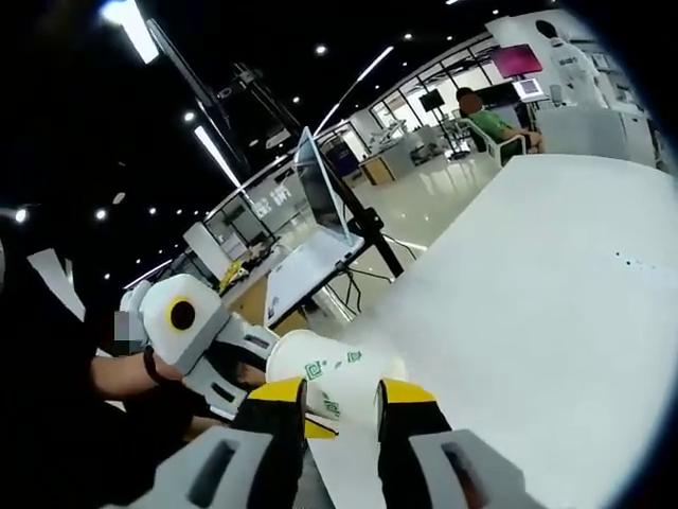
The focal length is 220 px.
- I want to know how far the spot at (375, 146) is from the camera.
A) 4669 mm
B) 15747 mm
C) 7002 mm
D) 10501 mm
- A) 4669 mm
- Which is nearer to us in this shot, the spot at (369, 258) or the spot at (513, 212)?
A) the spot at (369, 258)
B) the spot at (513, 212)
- B) the spot at (513, 212)
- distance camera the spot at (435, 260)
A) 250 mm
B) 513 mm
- B) 513 mm
